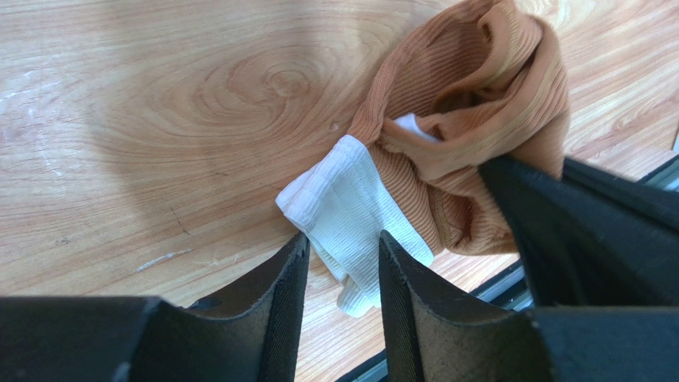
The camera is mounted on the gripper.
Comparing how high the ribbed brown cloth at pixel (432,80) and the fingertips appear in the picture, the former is higher.
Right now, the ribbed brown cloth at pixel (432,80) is 7 cm from the gripper tips.
